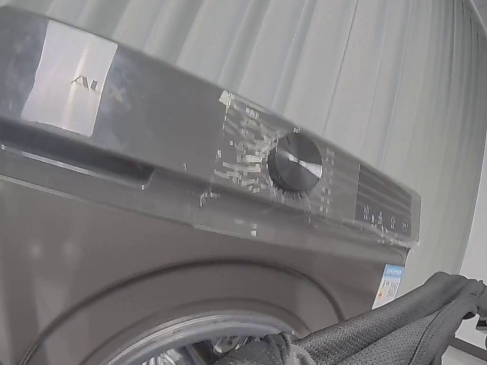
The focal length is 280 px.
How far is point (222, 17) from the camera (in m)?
0.74
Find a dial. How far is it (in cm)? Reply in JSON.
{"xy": [295, 157], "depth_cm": 26.5}
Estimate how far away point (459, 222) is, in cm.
189.3
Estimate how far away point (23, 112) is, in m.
0.14
